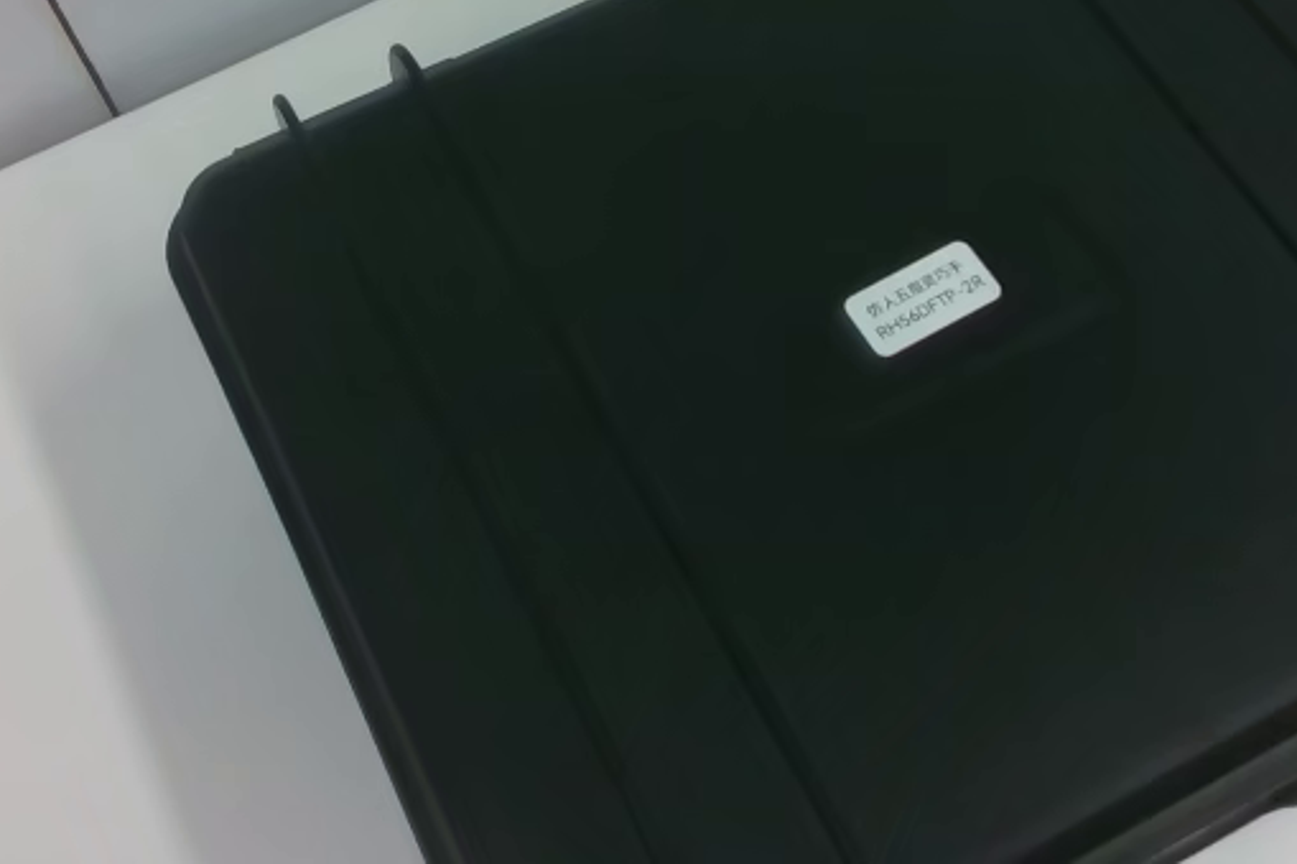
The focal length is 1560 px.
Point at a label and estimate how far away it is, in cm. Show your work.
Position in the image: (921, 302)
Endpoints: (858, 333), (984, 266)
Size in the image = sqrt((984 - 858)^2 + (333 - 266)^2) = 143 px
Actual size: about 3.0 cm
Distance from the camera = focal length * actual size / size in the image = 1560 * 3.0 / 143 = 32.7 cm
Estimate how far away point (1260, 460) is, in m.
0.303
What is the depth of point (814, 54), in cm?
34.7
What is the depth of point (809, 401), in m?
0.314
